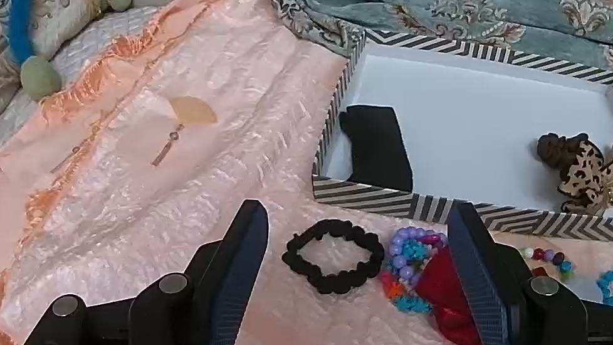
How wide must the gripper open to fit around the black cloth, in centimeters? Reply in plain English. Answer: Edge to edge, the black cloth spans 4.7 centimeters.
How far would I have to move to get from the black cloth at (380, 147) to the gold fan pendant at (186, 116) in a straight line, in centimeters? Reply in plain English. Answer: The real-world distance between the black cloth and the gold fan pendant is approximately 21.9 centimeters.
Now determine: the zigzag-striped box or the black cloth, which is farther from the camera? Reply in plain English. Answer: In this photo, of the zigzag-striped box and the black cloth, the more distant one is the black cloth.
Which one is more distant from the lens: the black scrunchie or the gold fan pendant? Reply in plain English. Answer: Comparing the gold fan pendant and the black scrunchie, the more distant object is the gold fan pendant.
